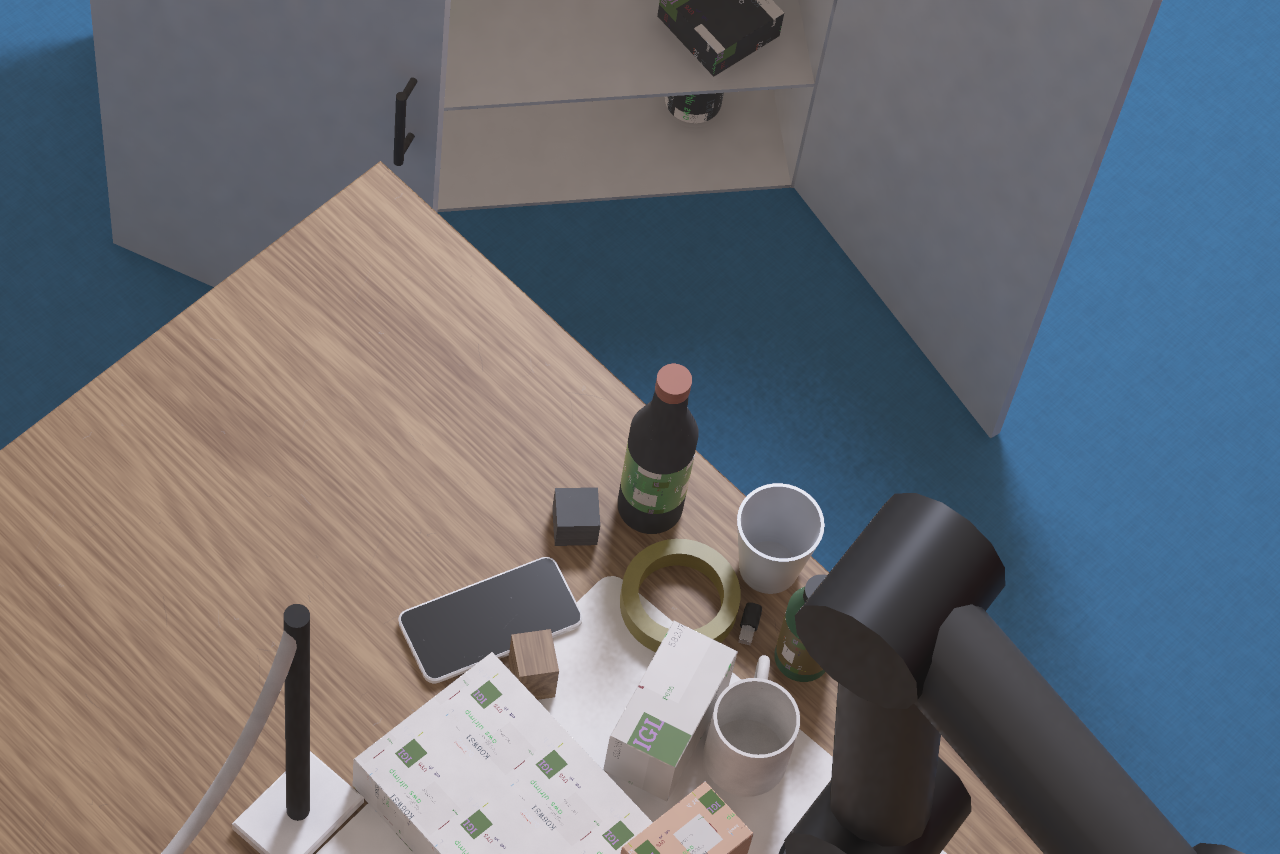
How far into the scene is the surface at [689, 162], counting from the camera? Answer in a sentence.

I'd estimate 411 centimetres.

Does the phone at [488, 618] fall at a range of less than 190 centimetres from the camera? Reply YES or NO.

NO

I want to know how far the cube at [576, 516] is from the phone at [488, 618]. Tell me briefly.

Best guess: 12 centimetres.

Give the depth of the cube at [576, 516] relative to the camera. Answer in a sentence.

That's 299 centimetres.

